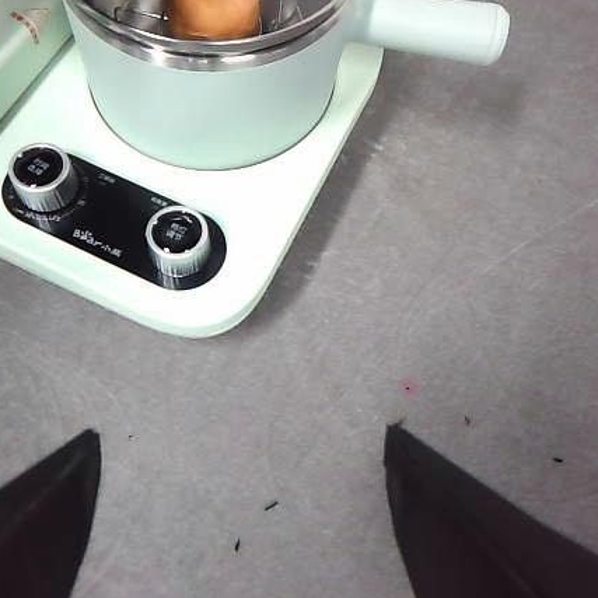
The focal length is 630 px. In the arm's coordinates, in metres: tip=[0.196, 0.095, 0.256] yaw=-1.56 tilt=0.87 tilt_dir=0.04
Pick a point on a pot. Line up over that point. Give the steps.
Pot: pixel (196, 104)
Spot straight below the gripper: (255, 571)
Gap right in the picture ≈ -0.028 m
Gap up in the picture ≈ 0.204 m
Picture right, in the arm's axes = (cos(yaw), sin(yaw)) = (cos(-1.56), sin(-1.56)) = (0.011, -1.000)
Picture up, in the arm's axes = (-sin(yaw), cos(yaw)) = (1.000, 0.011)
Move = gap right × picture right + gap up × picture up = -0.028 × (0.011, -1.000) + 0.204 × (1.000, 0.011) = (0.204, 0.030) m
Target = tip + move = (0.196, 0.095) + (0.204, 0.030) = (0.400, 0.125) m
Length of the move = √(0.204² + 0.030²) = 0.206 m
Lined up already (within 0.02 m)? 0.206 ≥ 0.02, so no
